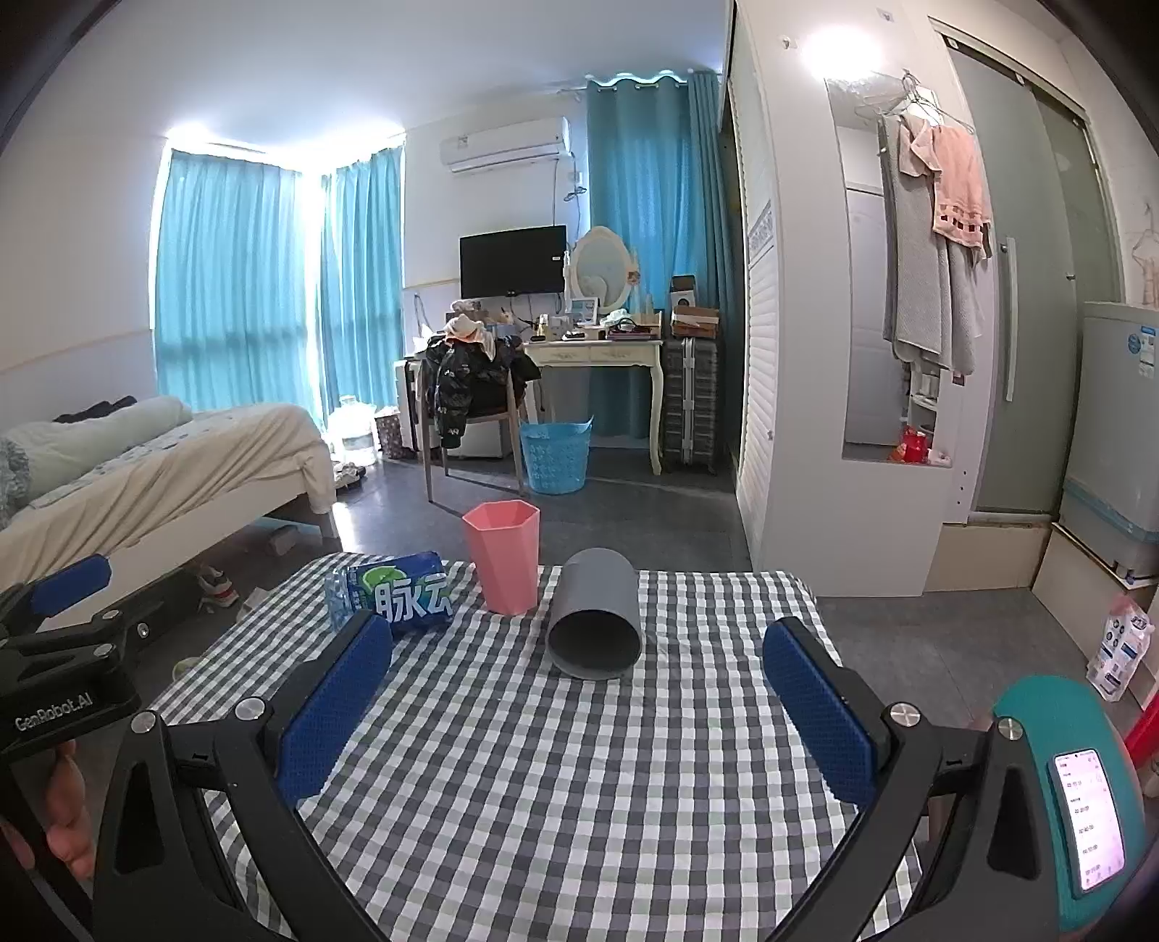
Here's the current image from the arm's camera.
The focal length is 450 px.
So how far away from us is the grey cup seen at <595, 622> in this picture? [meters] 0.383
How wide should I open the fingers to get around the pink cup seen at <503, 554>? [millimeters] 60
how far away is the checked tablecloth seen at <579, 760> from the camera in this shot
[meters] 0.252
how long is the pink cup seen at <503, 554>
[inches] 4.4
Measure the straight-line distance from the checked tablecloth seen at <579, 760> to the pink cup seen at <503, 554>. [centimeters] 19.0
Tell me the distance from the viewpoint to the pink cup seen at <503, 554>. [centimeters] 38.4
